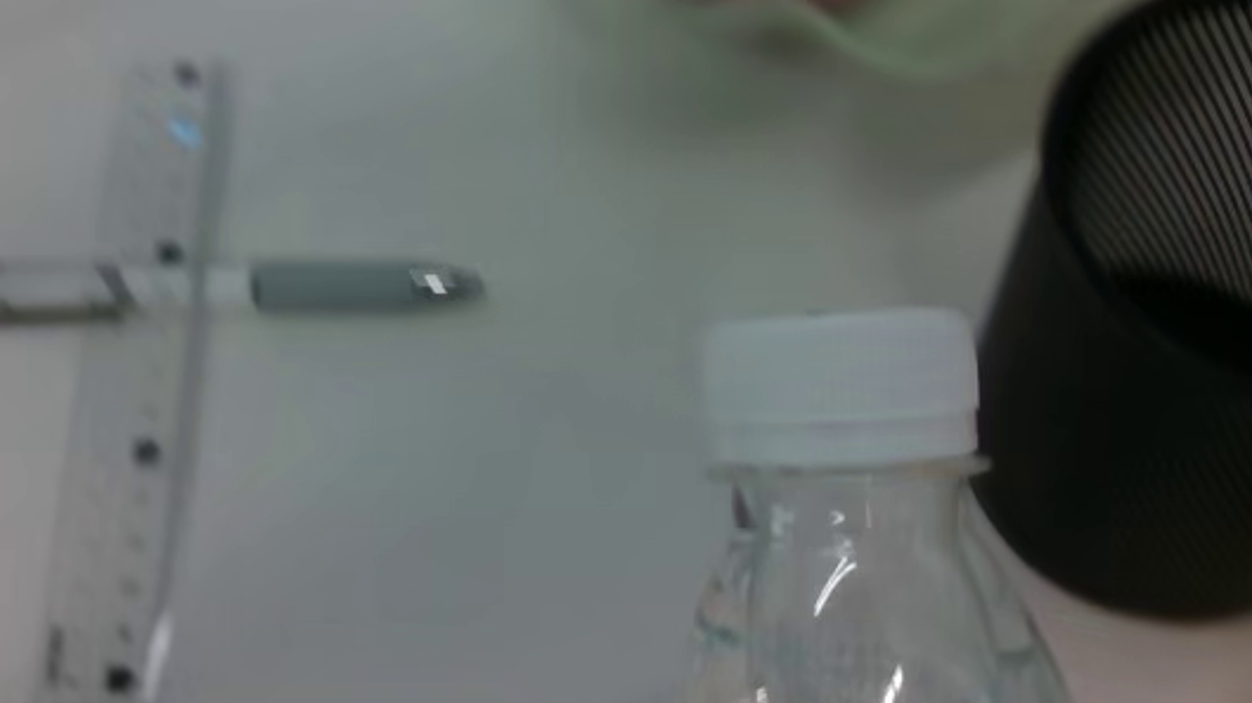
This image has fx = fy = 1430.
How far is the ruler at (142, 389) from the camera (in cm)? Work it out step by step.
Physical size ≈ 3.0 cm
Endpoints: (78, 382), (195, 396)
Apparent size = √((195 - 78)² + (396 - 382)²) = 118 px
Depth = focal length × physical size / apparent size = 1430 × 3.0 / 118 = 36.4 cm
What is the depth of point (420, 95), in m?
0.38
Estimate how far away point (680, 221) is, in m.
0.35
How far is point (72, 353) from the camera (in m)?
0.35
